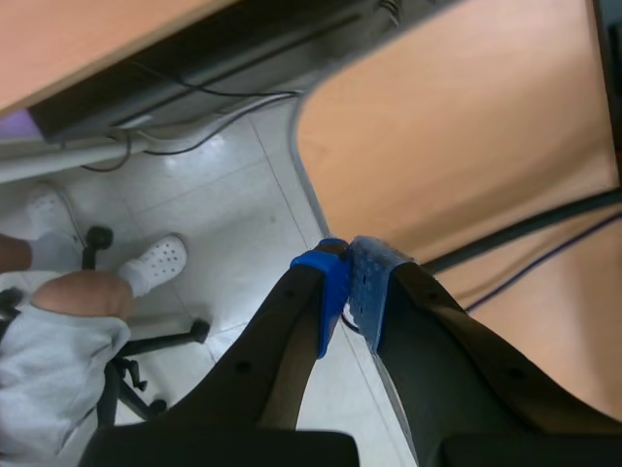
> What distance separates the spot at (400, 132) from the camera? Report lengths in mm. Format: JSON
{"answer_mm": 309}
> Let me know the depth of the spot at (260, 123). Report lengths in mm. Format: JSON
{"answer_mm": 1037}
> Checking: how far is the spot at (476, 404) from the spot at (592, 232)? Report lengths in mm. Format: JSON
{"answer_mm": 327}
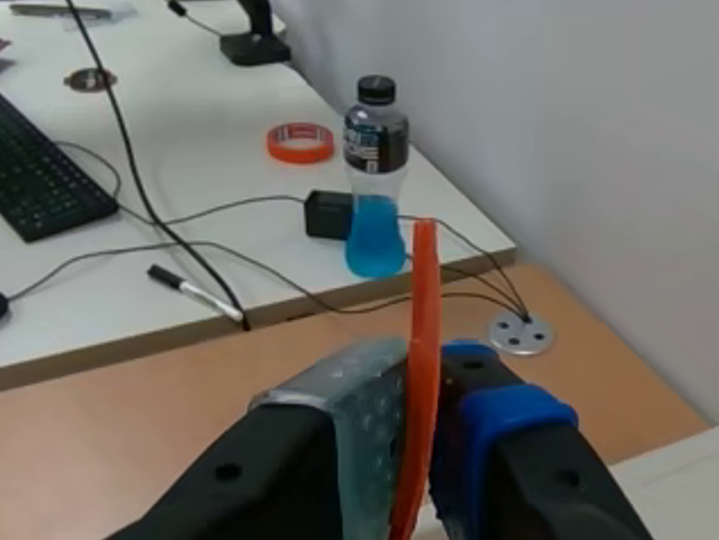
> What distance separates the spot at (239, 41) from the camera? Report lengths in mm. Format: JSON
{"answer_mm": 1544}
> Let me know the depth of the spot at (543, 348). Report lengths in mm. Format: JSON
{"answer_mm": 930}
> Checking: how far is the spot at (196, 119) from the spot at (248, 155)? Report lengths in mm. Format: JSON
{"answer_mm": 138}
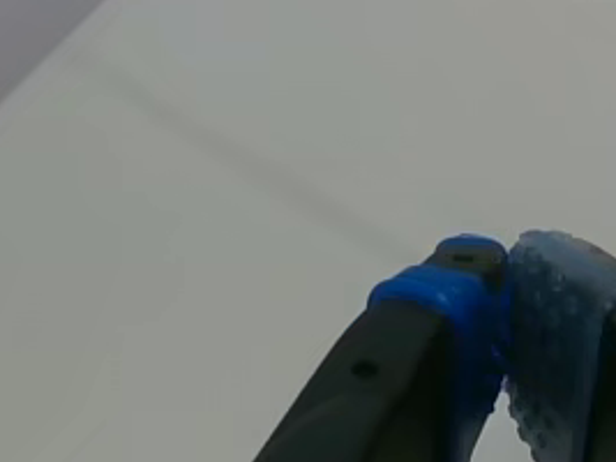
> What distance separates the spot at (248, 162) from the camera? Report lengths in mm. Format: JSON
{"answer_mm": 390}
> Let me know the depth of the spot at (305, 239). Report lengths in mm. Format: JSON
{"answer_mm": 355}
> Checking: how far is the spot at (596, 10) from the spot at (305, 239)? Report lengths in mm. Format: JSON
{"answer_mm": 149}
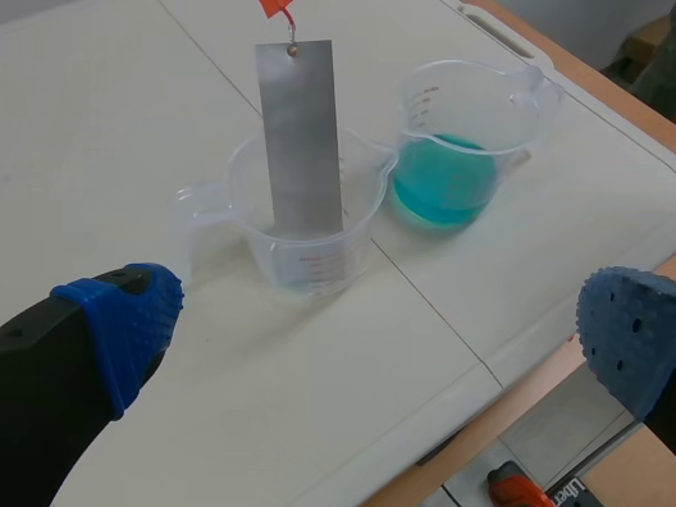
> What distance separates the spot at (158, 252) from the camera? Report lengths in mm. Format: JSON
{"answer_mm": 357}
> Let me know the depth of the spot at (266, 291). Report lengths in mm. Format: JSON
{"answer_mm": 345}
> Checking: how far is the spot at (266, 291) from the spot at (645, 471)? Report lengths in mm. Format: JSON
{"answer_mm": 425}
